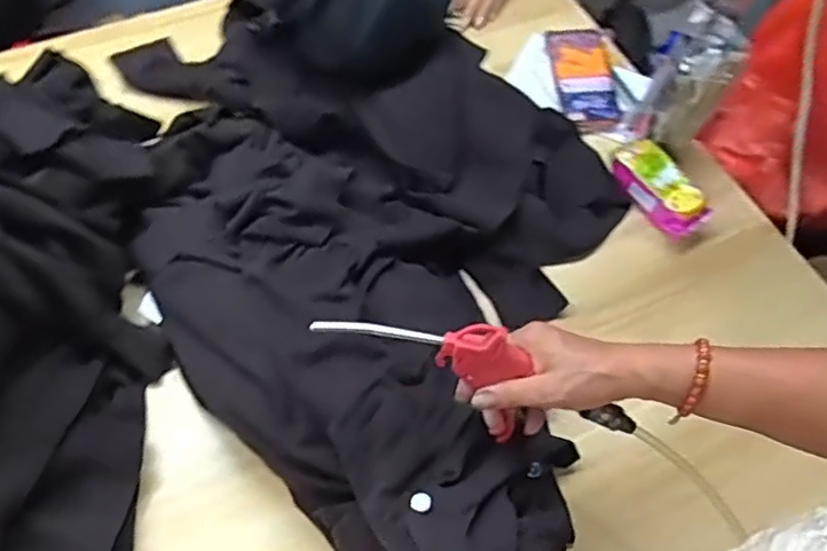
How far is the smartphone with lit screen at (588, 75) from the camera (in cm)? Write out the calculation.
Edges: (573, 30), (594, 132)
True span: about 14.2 cm
Apparent span = sqrt((594 - 573)^2 + (132 - 30)^2) = 104 px
Focal length: about 670 px
Depth = focal length * true span / apparent span = 670 * 14.2 / 104 = 91.5 cm
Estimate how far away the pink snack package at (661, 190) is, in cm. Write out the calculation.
Edges: (621, 147), (697, 232)
True span: about 13.9 cm
Apparent span = sqrt((697 - 621)^2 + (232 - 147)^2) = 114 px
Depth = focal length * true span / apparent span = 670 * 13.9 / 114 = 81.7 cm
